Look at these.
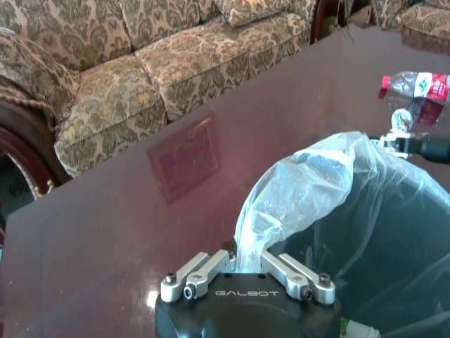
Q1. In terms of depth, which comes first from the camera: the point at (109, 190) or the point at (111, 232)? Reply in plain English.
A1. That's the point at (111, 232).

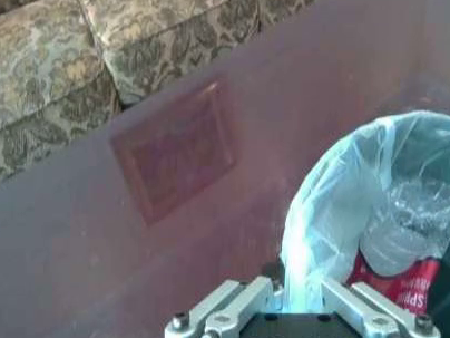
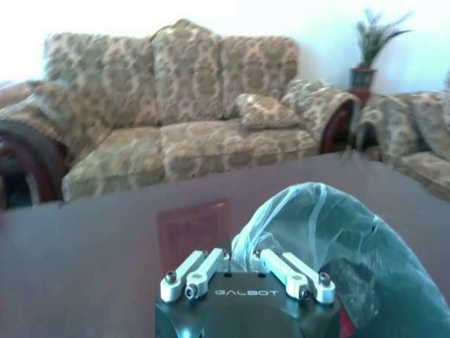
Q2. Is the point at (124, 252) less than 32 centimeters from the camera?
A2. No

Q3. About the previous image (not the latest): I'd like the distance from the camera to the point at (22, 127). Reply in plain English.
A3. About 113.1 centimeters from the camera.

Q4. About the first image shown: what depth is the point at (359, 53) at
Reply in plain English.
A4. It's 104.1 centimeters away.

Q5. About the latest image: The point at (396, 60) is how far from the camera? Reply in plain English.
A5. The point at (396, 60) sits about 277.2 centimeters away.

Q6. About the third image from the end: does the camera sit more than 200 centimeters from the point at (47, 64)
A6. No

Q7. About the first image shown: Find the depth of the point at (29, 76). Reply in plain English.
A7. Depth: 101.6 centimeters.

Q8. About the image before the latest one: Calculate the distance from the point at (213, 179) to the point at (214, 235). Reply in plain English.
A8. Around 10.4 centimeters.

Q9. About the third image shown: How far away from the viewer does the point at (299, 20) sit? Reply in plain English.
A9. Somewhere near 228.6 centimeters.

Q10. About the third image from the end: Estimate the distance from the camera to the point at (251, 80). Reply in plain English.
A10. Roughly 101.7 centimeters.

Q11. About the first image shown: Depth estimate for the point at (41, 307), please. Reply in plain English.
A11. Close to 50.6 centimeters.

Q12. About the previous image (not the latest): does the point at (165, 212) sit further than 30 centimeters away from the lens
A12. Yes

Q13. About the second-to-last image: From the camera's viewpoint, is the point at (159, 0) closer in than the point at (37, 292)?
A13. No

